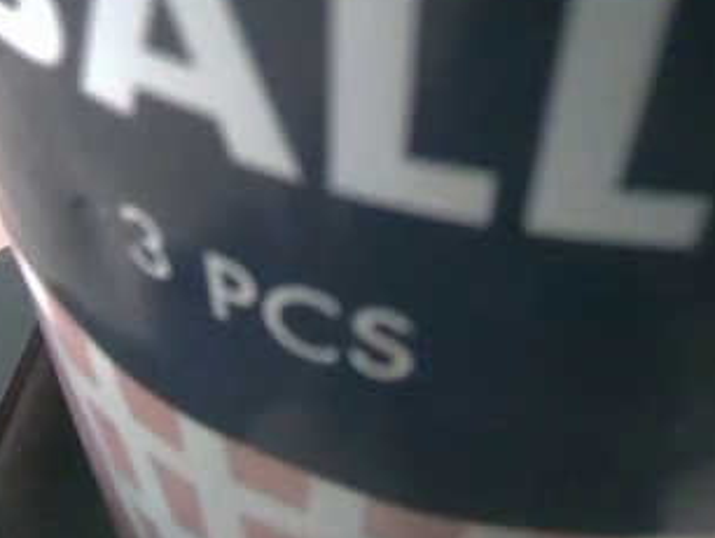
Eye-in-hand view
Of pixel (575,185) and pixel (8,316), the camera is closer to pixel (575,185).
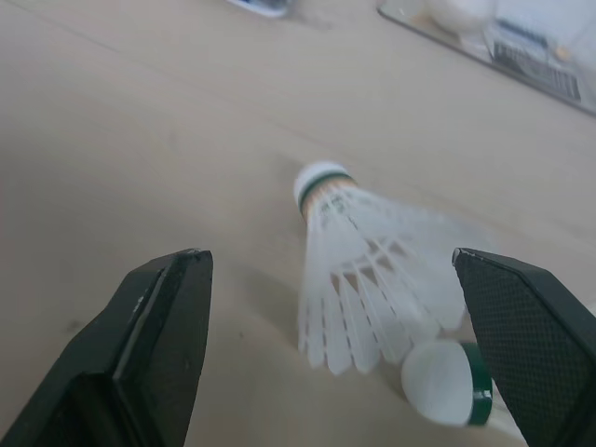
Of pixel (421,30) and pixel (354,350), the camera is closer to pixel (354,350).
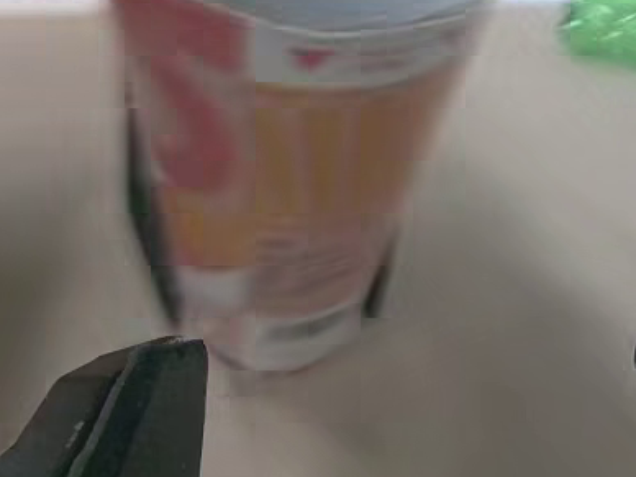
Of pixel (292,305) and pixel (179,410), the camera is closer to pixel (179,410).
